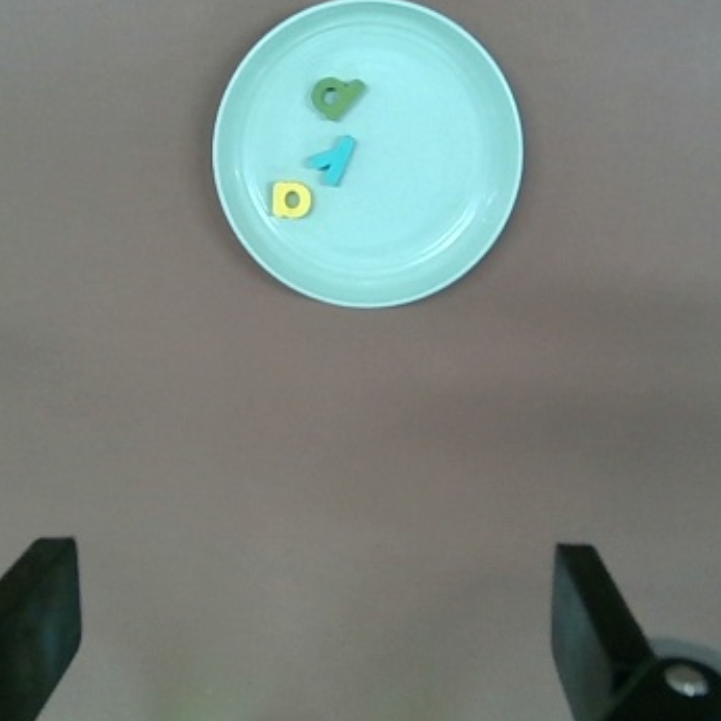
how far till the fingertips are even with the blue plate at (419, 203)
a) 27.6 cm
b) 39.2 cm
b) 39.2 cm
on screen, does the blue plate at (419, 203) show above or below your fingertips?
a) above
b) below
a) above
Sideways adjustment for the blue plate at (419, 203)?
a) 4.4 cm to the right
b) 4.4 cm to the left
a) 4.4 cm to the right
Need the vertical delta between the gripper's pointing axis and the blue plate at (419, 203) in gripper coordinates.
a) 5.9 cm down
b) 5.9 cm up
b) 5.9 cm up
